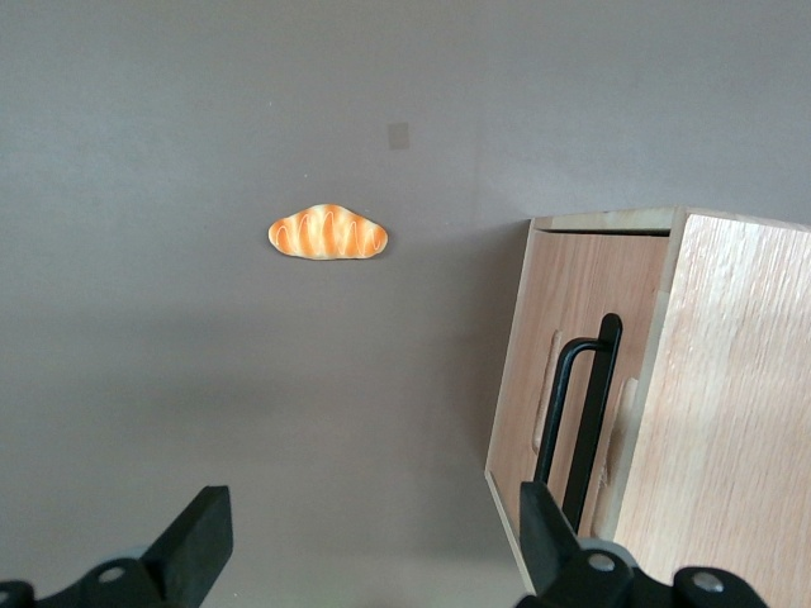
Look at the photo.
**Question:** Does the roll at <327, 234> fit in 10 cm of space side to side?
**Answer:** yes

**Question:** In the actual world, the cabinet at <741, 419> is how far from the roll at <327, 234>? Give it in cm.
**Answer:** Measured point to point, the cabinet at <741, 419> and the roll at <327, 234> are 42.4 cm apart.

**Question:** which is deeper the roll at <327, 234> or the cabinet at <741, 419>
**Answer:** Given the roll at <327, 234> and the cabinet at <741, 419>, the farther one from the lens is the roll.

